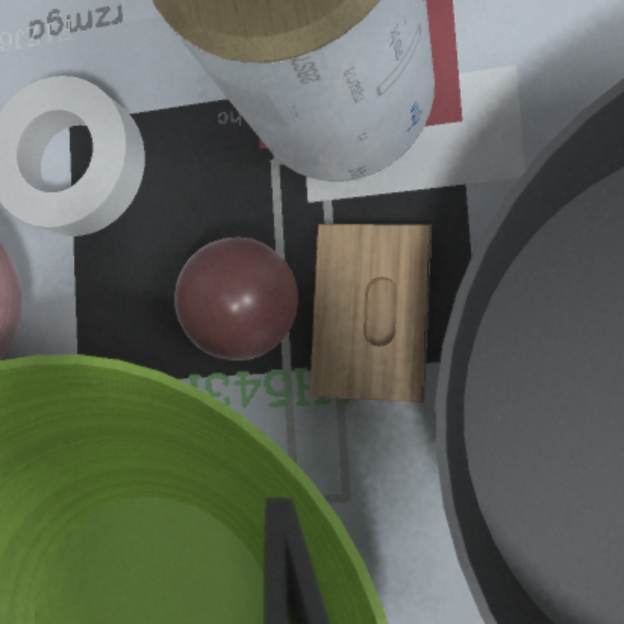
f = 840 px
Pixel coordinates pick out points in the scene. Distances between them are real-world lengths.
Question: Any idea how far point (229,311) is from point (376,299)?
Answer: 5.9 centimeters

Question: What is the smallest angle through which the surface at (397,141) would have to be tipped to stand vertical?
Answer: 0 deg

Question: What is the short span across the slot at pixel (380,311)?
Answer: 1.1 centimeters

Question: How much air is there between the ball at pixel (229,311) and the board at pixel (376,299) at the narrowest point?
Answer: 0.7 centimeters

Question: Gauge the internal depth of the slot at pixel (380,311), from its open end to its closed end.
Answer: 0.8 centimeters

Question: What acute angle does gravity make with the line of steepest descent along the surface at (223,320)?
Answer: 64 deg

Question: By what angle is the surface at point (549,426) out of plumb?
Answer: 90 deg

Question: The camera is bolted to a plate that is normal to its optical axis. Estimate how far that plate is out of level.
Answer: 12 deg

